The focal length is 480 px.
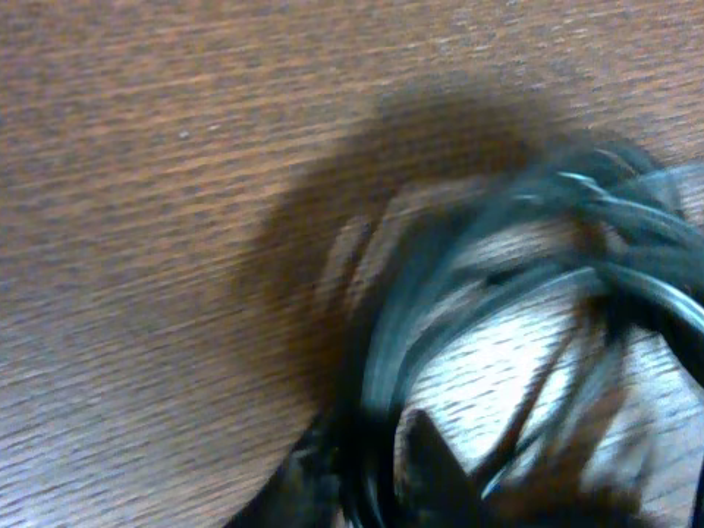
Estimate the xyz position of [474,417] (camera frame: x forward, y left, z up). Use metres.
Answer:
(0.107, -0.028, -0.035)

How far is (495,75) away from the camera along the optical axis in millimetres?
95

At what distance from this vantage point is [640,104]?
103 millimetres

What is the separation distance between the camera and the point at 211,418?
0.10 meters

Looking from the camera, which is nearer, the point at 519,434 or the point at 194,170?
the point at 194,170

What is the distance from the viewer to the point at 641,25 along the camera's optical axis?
0.10 meters

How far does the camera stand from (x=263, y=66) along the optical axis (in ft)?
0.28

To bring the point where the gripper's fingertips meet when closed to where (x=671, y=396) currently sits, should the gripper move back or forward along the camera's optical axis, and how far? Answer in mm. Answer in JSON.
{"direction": "forward", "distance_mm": 22}

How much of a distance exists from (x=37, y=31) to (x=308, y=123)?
4.5 centimetres

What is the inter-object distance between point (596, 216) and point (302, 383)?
0.07 meters

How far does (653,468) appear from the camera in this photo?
120 mm

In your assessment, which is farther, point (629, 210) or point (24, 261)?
point (629, 210)

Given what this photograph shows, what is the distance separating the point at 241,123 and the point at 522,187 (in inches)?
2.30

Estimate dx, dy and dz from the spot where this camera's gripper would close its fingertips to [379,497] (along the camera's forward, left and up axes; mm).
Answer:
(2, 0, -14)

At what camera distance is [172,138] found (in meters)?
0.09

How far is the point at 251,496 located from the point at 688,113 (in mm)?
131

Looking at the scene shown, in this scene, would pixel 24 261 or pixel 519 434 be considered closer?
pixel 24 261

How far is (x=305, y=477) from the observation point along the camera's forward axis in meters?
0.07

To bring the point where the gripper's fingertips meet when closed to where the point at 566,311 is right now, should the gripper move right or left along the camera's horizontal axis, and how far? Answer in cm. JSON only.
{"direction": "right", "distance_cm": 4.4}

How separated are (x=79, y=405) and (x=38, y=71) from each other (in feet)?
0.19

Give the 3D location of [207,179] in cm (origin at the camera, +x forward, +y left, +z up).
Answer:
(8.8, 2.6, 1.5)

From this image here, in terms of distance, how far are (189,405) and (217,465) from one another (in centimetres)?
1.4

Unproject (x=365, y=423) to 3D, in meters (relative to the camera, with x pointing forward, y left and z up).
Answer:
(0.096, -0.003, -0.032)

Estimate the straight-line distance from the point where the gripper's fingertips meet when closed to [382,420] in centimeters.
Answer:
0.3

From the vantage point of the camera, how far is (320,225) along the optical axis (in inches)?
3.66
